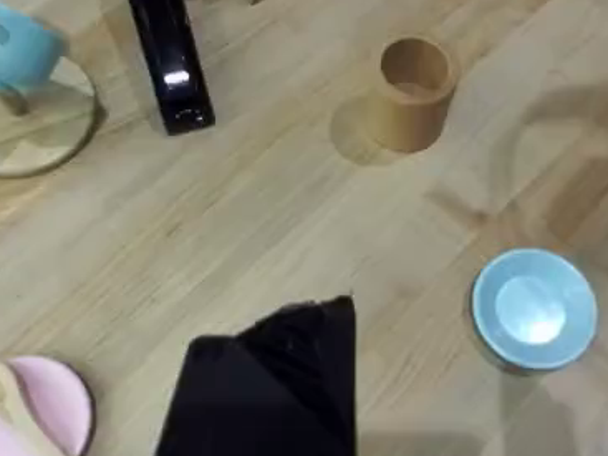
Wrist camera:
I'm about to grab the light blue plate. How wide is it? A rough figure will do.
Approx. 80 mm

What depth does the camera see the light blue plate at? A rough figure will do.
Approx. 391 mm

